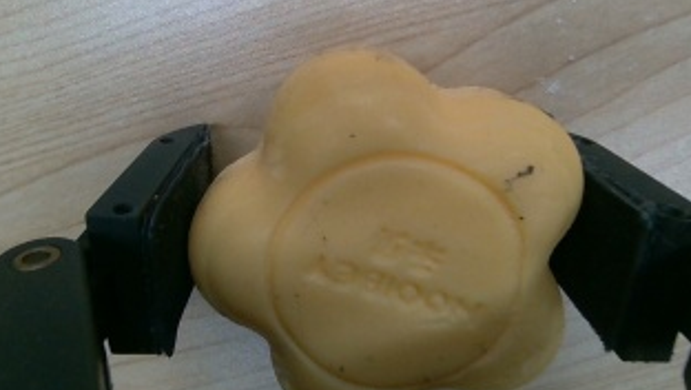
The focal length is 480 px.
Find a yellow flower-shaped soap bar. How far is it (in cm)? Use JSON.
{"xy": [379, 229], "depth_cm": 6.3}
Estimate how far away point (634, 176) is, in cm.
7.4
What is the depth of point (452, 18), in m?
0.10
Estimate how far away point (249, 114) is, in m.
0.10
